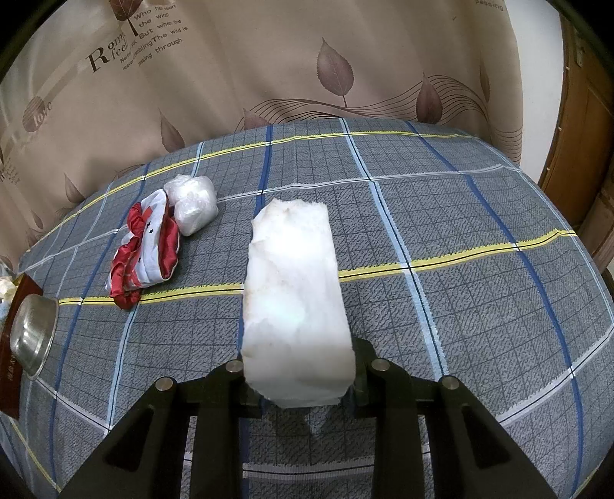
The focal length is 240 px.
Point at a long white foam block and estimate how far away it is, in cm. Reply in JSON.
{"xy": [297, 352], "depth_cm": 6.3}
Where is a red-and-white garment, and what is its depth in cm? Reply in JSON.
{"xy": [146, 257], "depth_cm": 14.9}
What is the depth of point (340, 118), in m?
0.308
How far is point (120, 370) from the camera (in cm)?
11.8
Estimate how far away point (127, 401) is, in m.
0.103
